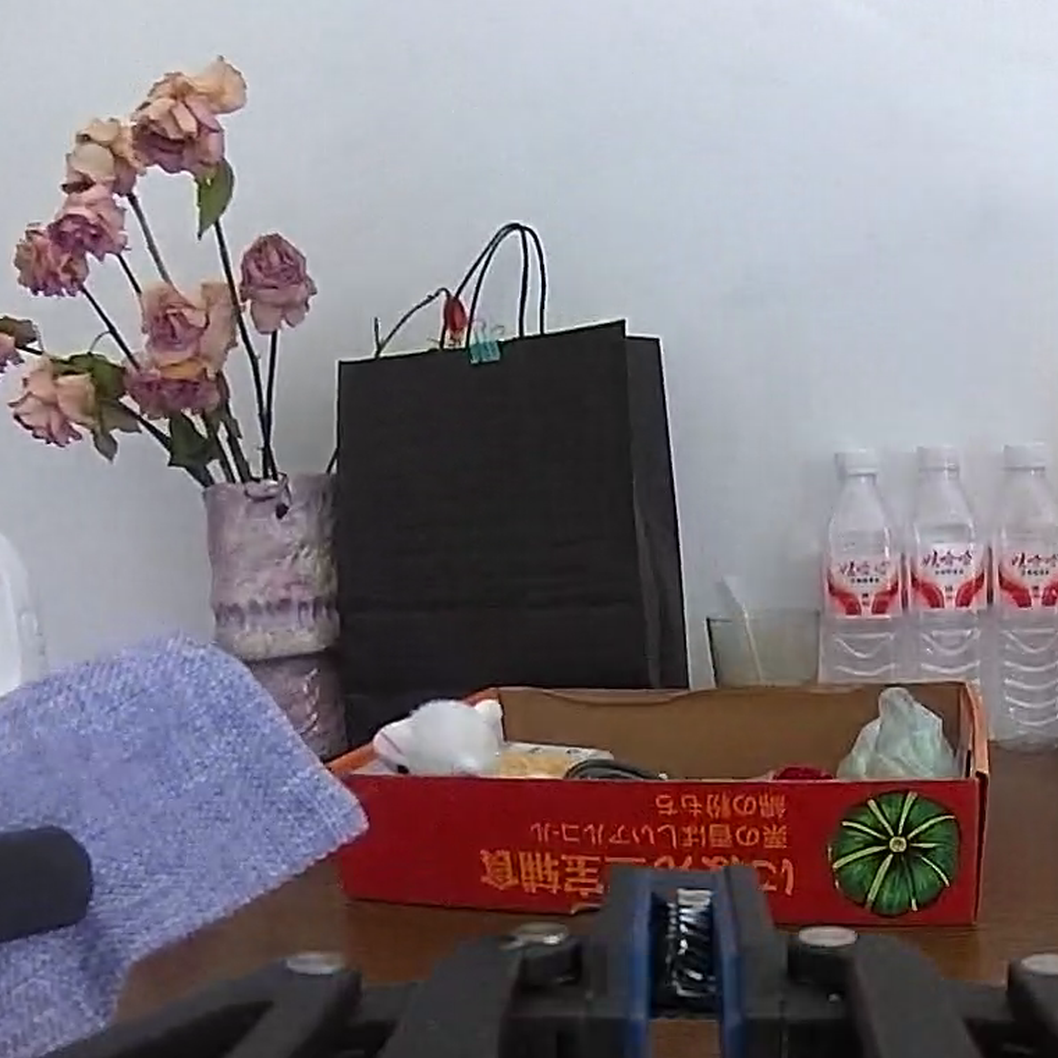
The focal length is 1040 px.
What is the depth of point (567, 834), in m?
0.474
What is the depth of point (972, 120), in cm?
71.6
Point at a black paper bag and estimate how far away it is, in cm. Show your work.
Location: (510, 492)
Endpoints: (336, 547), (675, 512)
Size in the image = sqrt((675 - 336)**2 + (547 - 512)**2) = 341 px
True size ~ 26.4 cm
Distance = focal length * true size / size in the image = 1040 * 26.4 / 341 = 80.5 cm
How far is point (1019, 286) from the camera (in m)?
0.728
